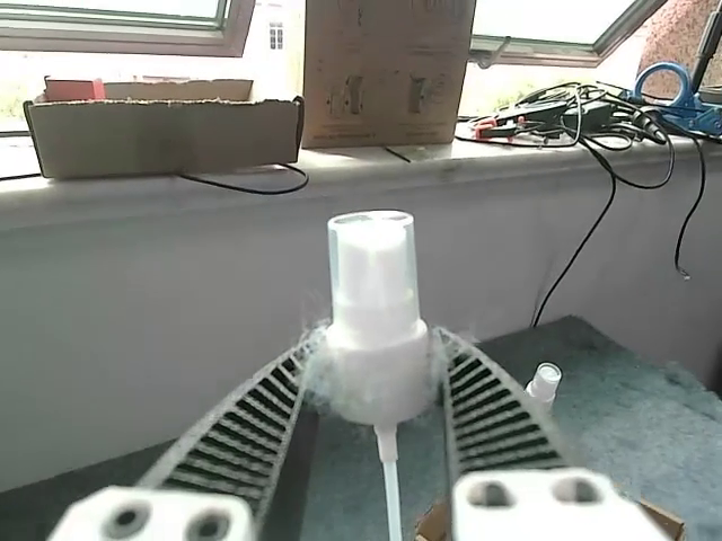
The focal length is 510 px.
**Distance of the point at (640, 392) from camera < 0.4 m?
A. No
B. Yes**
A. No

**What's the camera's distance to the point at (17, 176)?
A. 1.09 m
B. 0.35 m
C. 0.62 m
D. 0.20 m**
B. 0.35 m

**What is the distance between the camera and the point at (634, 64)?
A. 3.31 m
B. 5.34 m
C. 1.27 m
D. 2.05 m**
C. 1.27 m

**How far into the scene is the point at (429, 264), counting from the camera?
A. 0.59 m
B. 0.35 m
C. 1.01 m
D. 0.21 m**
A. 0.59 m

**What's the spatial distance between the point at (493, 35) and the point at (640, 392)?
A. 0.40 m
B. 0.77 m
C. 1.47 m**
B. 0.77 m

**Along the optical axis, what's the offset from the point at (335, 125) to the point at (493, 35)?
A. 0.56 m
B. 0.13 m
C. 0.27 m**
A. 0.56 m

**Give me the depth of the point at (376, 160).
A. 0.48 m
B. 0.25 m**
A. 0.48 m

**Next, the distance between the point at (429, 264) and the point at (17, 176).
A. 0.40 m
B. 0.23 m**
A. 0.40 m

